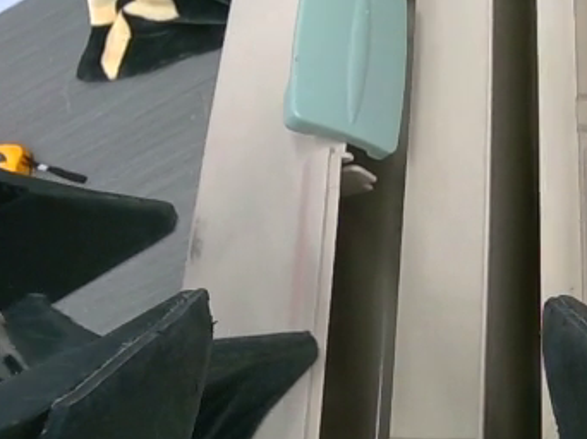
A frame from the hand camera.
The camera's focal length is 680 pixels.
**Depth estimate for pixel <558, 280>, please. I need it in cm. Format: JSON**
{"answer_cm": 25.0}

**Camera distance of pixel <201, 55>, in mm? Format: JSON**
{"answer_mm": 665}

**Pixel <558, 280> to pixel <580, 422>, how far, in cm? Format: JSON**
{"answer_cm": 14.6}

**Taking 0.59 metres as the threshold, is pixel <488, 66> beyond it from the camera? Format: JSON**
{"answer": false}

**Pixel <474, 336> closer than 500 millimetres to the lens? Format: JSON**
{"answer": true}

